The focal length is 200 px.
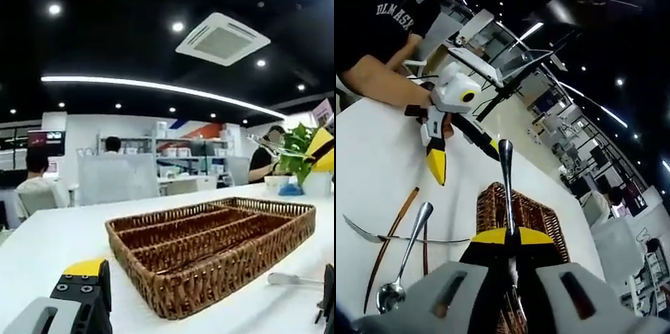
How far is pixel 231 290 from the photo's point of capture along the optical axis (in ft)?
0.556

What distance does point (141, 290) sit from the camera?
0.176 meters

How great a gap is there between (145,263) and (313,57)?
3.204 m

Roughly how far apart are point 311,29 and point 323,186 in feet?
7.241

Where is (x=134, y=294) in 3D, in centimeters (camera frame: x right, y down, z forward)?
(-4.7, 14.3, 18.9)

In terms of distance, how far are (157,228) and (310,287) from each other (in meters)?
0.245

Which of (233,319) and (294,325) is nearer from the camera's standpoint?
(294,325)

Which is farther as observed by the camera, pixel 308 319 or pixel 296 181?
pixel 296 181

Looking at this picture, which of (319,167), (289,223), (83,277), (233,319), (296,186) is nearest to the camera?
(83,277)

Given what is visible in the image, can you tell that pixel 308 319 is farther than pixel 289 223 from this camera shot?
No

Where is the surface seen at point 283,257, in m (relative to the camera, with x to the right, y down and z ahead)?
(0.157, 0.131, 0.217)

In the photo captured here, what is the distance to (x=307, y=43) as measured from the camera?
1.677m

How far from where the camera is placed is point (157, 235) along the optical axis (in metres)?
0.315

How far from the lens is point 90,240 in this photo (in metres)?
0.391

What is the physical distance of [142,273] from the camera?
15.8 centimetres

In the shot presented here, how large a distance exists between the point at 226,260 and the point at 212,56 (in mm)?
2518

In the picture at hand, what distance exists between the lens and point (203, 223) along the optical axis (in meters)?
0.362

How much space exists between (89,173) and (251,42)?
211.3 centimetres

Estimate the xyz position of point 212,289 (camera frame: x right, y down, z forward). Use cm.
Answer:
(3.7, 12.0, 16.0)

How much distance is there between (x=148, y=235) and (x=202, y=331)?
0.203m

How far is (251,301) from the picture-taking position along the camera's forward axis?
136 mm

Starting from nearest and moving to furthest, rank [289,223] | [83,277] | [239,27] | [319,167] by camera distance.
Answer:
[83,277], [319,167], [289,223], [239,27]

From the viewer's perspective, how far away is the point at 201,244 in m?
0.258
